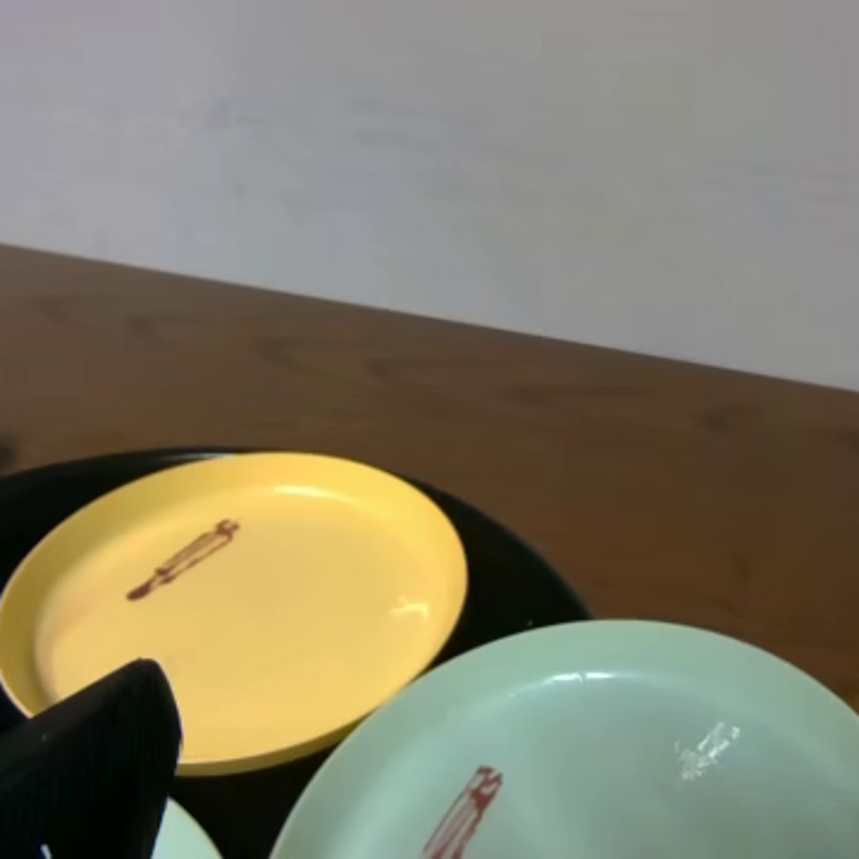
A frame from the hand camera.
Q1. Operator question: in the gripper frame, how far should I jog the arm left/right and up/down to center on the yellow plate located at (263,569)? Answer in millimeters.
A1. The gripper should go 124 mm left and 133 mm down.

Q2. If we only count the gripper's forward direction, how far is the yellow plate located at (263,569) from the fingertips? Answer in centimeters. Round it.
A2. Still 22 cm.

